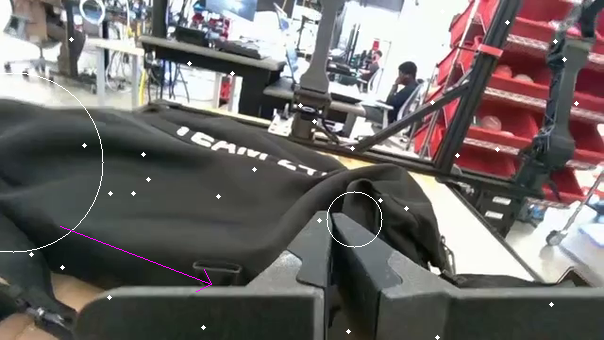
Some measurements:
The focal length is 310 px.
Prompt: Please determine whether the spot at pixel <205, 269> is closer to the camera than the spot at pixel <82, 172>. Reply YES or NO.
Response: YES

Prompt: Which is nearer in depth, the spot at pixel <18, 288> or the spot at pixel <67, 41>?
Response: The spot at pixel <18, 288>

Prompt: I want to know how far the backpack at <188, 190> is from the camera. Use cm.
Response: 29.4cm

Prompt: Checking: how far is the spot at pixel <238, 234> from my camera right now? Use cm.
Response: 25.4cm

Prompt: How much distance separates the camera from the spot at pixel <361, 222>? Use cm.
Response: 26.0cm

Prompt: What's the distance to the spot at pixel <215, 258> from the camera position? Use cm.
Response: 22.7cm

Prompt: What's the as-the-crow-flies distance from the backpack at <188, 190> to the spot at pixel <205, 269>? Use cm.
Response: 10.7cm

